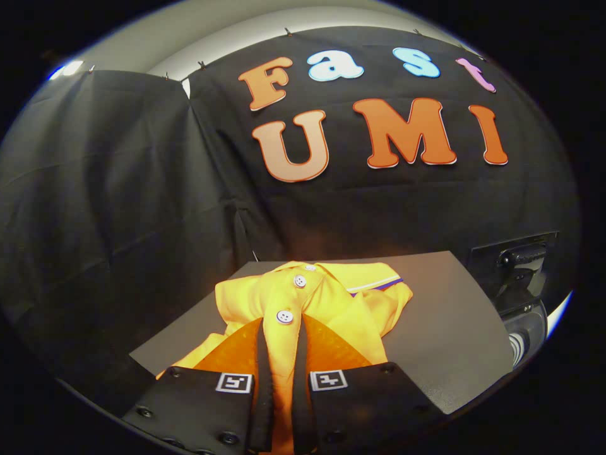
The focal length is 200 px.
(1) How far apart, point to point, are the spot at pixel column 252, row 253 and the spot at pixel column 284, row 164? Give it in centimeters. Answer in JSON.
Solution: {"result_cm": 52}
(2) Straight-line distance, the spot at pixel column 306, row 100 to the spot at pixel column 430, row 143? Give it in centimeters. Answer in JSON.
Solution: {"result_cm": 52}
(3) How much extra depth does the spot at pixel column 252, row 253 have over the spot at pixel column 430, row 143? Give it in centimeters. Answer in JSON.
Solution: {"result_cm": 40}
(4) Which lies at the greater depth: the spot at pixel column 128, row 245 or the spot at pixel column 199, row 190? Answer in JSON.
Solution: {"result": "spot at pixel column 199, row 190"}
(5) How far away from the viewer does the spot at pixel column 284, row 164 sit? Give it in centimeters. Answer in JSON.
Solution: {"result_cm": 80}
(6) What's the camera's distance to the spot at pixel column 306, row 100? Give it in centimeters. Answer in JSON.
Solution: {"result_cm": 66}
